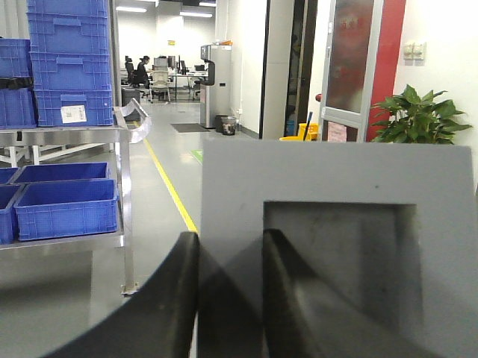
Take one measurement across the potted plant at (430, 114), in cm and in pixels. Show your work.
True size ≈ 61.6 cm
Endpoints: (379, 113), (461, 115)
Apparent size = √((461 − 379)² + (115 − 113)²) = 82 px
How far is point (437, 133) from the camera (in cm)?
243.0
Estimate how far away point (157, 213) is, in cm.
281.8
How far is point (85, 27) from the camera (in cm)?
156.0
